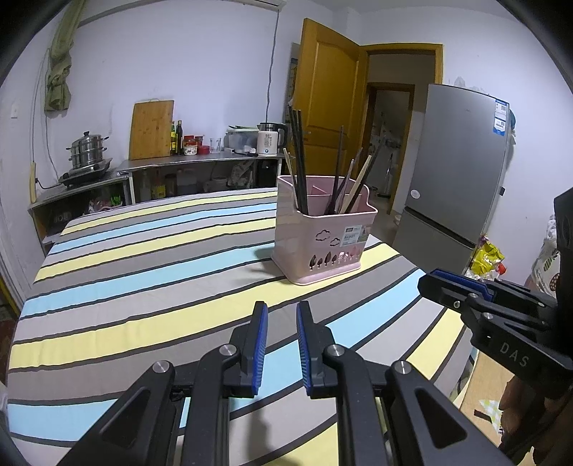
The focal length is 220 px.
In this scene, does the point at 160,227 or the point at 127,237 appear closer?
the point at 127,237

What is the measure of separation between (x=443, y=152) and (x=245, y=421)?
1.288 m

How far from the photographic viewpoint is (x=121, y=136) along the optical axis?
1115 mm

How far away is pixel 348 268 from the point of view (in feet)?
1.219

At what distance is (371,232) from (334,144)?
3.506 ft

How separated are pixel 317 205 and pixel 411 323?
230 millimetres

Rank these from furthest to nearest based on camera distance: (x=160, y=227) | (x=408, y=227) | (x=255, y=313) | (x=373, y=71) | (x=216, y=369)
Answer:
(x=373, y=71) > (x=408, y=227) > (x=160, y=227) > (x=255, y=313) > (x=216, y=369)

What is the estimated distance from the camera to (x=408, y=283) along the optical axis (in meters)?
0.358

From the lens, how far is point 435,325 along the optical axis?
0.269m

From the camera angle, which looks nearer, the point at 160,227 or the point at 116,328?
the point at 116,328

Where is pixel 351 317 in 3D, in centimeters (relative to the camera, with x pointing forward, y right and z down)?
(27.9, 9.1, 9.0)

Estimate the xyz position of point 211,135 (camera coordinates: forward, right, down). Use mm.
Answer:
(1516, -573, -912)

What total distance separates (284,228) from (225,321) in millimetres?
161

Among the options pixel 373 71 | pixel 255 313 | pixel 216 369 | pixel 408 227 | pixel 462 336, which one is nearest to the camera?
pixel 216 369

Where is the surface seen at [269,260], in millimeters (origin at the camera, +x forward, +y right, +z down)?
(379, -25, 18)

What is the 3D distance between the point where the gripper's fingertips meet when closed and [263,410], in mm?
120

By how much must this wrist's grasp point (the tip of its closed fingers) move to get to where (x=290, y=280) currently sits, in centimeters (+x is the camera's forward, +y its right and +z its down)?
(20.6, 1.1, 1.1)

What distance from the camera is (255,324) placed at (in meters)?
0.100

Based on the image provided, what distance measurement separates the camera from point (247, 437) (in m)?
0.138

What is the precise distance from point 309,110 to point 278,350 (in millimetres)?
1750

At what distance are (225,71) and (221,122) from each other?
463mm

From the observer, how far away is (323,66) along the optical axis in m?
1.300

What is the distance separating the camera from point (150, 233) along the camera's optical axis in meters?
0.414

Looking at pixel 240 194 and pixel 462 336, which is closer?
pixel 462 336

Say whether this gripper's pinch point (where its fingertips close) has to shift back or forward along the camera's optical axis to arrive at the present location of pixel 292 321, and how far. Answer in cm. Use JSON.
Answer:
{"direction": "forward", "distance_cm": 13.6}

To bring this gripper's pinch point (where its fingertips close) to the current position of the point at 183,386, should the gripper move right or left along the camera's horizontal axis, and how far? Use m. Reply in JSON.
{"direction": "left", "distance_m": 0.036}

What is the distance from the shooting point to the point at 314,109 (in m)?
1.489
